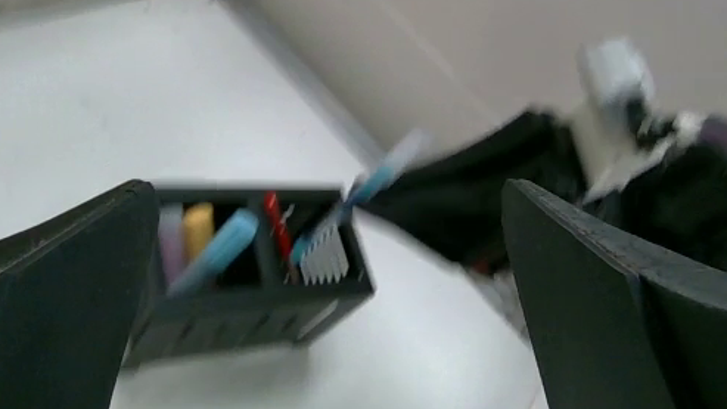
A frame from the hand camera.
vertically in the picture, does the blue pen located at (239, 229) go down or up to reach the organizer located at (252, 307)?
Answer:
down
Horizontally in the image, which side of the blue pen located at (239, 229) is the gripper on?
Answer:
right
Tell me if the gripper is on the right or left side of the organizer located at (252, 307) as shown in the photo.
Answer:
right
